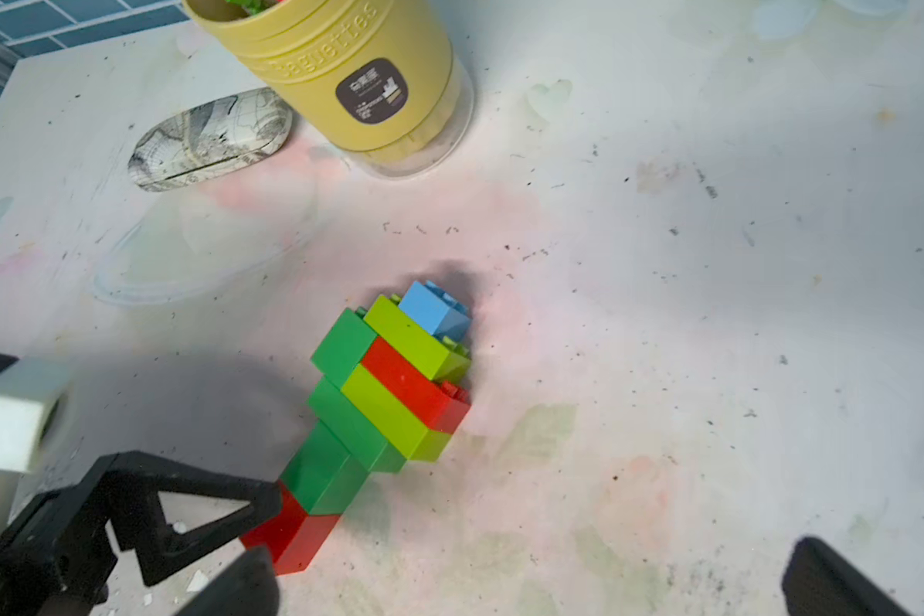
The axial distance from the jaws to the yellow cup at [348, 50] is 9.8in.
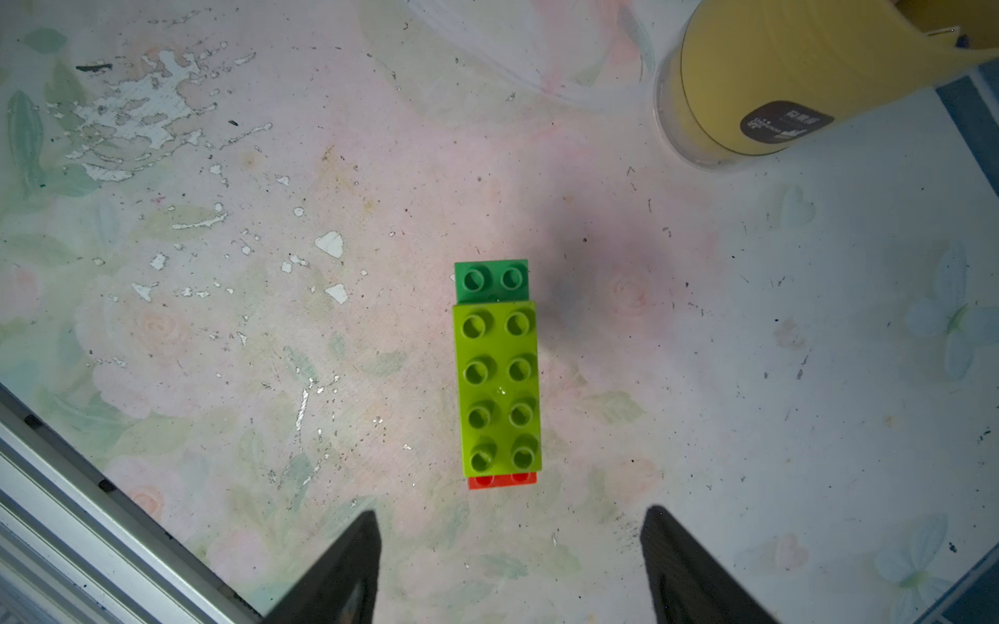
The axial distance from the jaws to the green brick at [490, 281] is 3.2in.
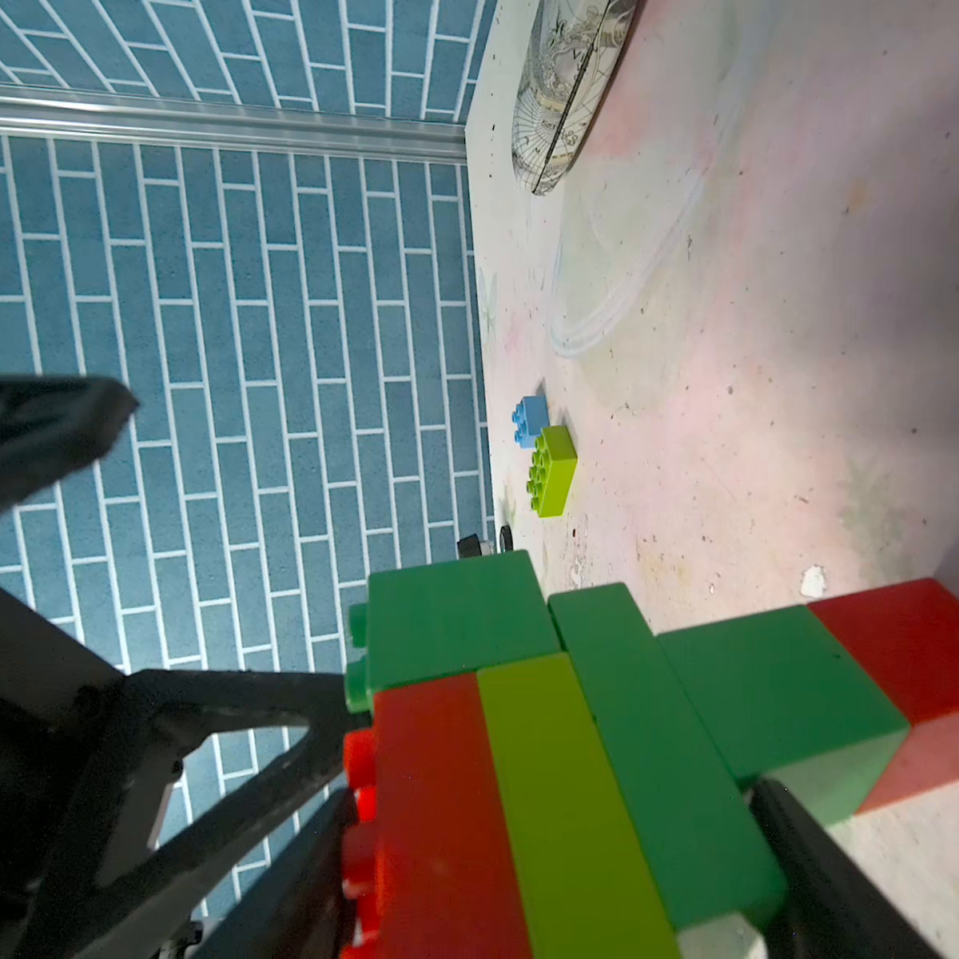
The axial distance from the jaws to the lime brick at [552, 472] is 11.1in.
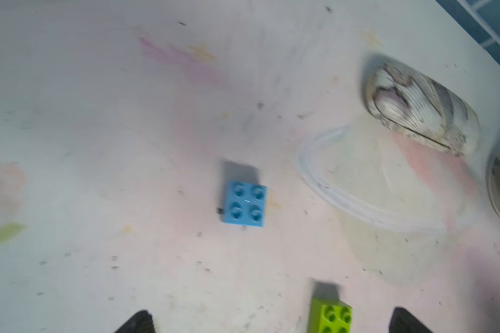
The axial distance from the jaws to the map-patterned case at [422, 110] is 7.6in.
